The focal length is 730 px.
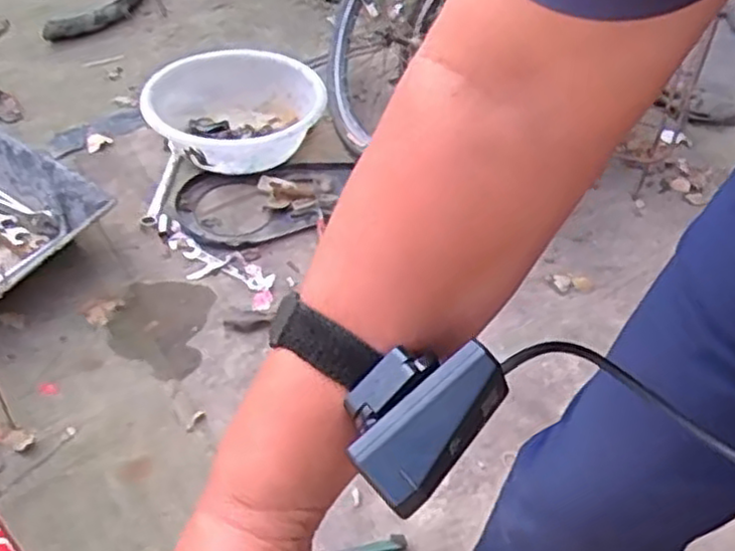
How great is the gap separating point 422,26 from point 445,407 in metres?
1.178

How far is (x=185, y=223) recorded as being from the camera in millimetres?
1314

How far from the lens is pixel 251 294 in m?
1.189

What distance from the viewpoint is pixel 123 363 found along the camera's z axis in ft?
3.635

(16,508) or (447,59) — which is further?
(16,508)

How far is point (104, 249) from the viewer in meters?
1.225

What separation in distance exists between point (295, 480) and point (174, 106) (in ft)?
4.133

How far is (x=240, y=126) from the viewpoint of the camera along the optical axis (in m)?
1.491

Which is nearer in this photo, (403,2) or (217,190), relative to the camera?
(217,190)

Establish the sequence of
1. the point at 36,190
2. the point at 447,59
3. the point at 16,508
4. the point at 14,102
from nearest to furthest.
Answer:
the point at 447,59 < the point at 16,508 < the point at 36,190 < the point at 14,102

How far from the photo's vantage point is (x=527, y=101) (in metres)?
0.273

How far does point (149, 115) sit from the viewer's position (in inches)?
52.10

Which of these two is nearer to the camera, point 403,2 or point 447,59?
point 447,59

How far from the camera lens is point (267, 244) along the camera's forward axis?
131.5 centimetres

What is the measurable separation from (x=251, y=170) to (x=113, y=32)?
560 millimetres

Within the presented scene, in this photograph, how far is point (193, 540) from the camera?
298 millimetres

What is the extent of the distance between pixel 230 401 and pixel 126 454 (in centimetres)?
15.8

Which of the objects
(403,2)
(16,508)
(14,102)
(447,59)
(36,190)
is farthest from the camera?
(403,2)

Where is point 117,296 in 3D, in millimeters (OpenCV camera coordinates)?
(-401, 33, 1187)

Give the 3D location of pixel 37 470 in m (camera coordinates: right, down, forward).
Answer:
(-0.441, 0.261, 0.996)

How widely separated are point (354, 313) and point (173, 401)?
2.753 ft

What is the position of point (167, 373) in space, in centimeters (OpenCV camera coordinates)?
(-30.5, 15.0, 112.7)

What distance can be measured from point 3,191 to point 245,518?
121.4 centimetres
